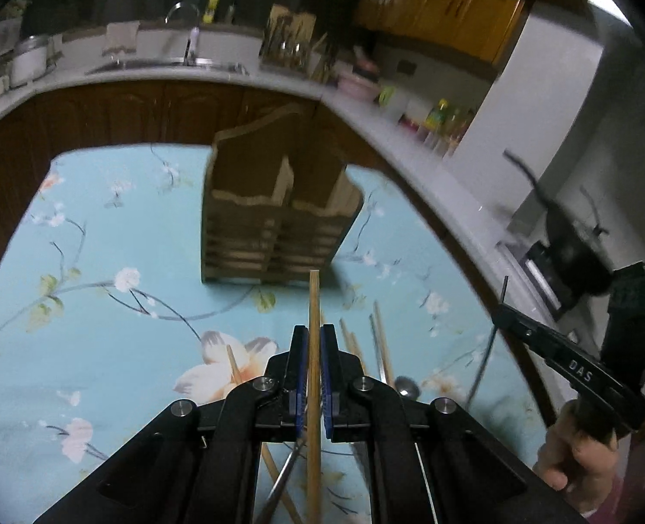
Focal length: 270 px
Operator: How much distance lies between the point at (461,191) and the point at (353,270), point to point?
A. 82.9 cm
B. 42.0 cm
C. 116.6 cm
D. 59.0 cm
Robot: D.
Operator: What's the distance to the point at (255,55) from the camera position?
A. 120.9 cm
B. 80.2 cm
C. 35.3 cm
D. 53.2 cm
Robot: A.
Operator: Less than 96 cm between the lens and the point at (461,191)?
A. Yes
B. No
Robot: A.
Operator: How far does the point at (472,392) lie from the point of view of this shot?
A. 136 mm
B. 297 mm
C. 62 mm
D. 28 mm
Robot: B.
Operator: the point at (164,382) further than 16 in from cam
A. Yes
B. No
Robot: B.
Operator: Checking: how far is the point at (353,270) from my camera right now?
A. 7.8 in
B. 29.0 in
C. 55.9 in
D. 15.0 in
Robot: D.
